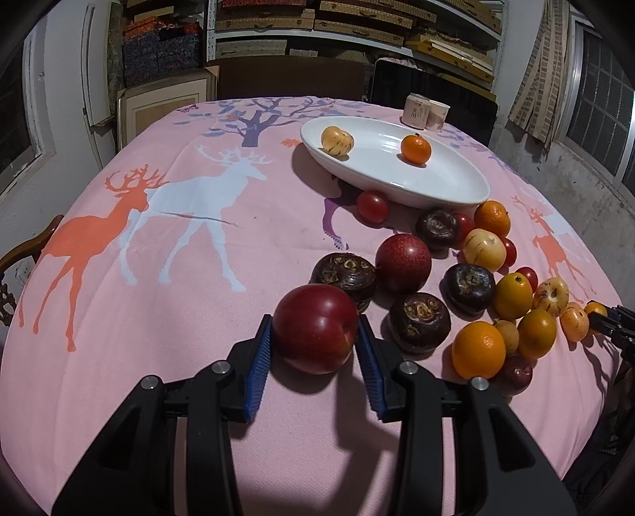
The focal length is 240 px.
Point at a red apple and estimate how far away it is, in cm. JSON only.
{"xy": [314, 326], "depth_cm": 9.4}
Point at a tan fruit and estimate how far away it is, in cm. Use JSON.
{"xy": [508, 328], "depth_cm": 11.9}
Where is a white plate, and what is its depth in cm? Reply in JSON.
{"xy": [448, 181], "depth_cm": 28.8}
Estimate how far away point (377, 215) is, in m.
0.203
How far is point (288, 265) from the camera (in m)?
0.167
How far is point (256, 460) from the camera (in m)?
0.080
